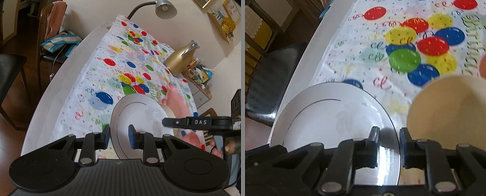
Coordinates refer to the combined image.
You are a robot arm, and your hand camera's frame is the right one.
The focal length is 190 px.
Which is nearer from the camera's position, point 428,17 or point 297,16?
point 428,17

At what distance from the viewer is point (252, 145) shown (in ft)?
4.591

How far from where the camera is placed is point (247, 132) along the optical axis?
4.868 ft

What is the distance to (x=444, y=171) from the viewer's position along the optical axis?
0.212 feet

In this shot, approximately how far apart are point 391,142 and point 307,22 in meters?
1.965

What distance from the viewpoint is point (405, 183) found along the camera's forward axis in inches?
8.94

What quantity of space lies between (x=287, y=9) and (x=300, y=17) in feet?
0.635

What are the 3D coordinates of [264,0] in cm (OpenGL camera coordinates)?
(-106.6, 95.1, -159.2)

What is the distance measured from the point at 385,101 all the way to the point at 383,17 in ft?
0.605

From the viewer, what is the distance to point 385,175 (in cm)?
14.3

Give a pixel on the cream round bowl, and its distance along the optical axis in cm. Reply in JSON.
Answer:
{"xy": [458, 114], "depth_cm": 21.8}

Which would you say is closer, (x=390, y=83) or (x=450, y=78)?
(x=450, y=78)

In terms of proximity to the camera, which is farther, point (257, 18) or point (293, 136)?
point (257, 18)

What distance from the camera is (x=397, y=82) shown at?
29.3 cm

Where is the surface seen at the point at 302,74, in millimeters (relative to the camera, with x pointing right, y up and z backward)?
(-133, 46, -387)

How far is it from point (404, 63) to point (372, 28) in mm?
113

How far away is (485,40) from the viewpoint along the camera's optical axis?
257 millimetres

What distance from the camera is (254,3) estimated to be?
1445 millimetres
